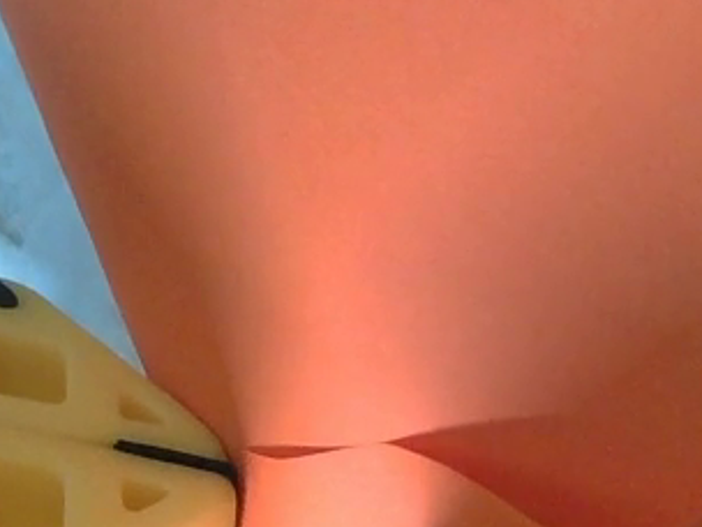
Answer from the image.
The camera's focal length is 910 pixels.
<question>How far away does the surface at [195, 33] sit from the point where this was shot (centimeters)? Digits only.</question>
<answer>10.0</answer>
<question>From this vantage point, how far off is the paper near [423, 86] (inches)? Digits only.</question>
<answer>3.1</answer>
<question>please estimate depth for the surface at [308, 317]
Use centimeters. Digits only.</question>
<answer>9.8</answer>
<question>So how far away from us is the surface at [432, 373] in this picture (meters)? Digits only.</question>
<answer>0.086</answer>
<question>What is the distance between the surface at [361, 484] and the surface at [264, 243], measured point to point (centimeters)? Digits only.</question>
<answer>2.8</answer>
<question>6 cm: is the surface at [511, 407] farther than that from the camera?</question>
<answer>Yep.</answer>
